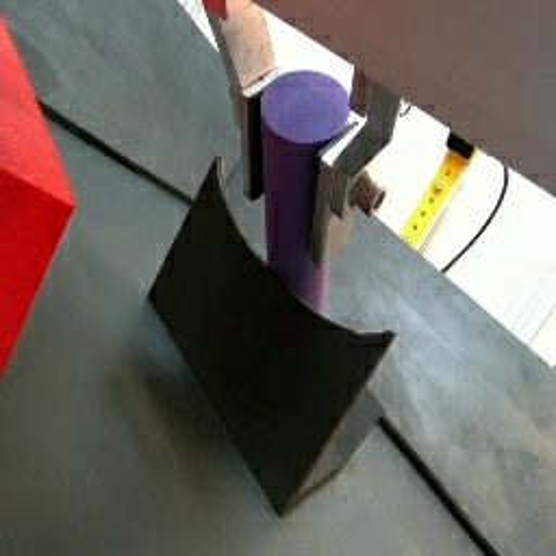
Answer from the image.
If you measured from the camera, would the spot at (441, 452) or the spot at (285, 107) be closer? The spot at (285, 107)
Do you think the spot at (298, 237) or the spot at (374, 289) is closer to the camera? The spot at (298, 237)
Assess if the spot at (463, 313) is at a larger distance from the camera than the spot at (268, 411). Yes
What's the spatial distance between the spot at (268, 411) and the spot at (463, 313)? Measure in millimetres. Roughly is fine. 359 millimetres
From this vantage point, how far off is the spot at (424, 242)? Measure in millimetres. Roughly is fine. 574 millimetres
Any idea how far the spot at (441, 452) is from the spot at (424, 242)? Measure in millimetres. Roughly is fine. 320 millimetres
